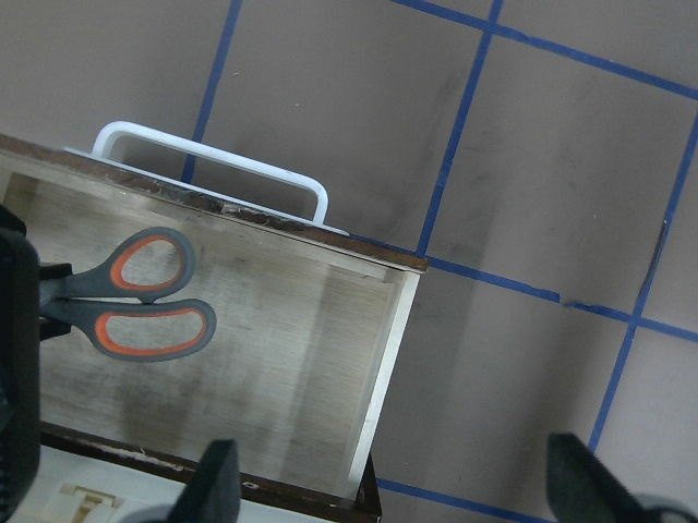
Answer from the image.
Estimate the true distance between the spot at pixel (356, 143) and the spot at pixel (309, 134). Measure in cm.
Answer: 4.7 centimetres
Distance of the spot at pixel (645, 226) from the lens in cm?
Answer: 52.3 centimetres
Guess how far the spot at pixel (309, 134) is from the lens. Measure in cm.
Answer: 50.1 centimetres
Please report the distance between the lens and the spot at pixel (664, 359). Measure in cm.
Answer: 53.5 centimetres
How much distance separates the camera from the spot at pixel (553, 247) in cm?
Answer: 52.1 centimetres
Can you tell how far the spot at pixel (570, 423) is from the camera in cm?
Answer: 53.5 centimetres
